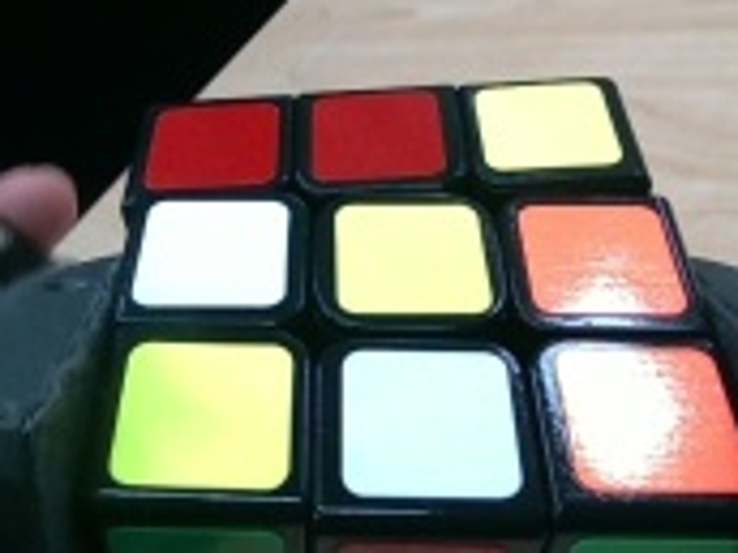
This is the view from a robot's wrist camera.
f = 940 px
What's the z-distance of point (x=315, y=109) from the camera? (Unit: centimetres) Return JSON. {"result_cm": 12.1}
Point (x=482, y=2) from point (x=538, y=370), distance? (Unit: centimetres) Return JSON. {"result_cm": 38.8}
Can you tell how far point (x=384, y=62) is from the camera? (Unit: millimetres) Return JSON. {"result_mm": 460}
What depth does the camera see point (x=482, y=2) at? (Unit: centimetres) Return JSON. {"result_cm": 44.7}
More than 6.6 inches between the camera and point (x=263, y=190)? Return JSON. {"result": false}
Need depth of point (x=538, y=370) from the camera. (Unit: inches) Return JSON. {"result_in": 3.4}
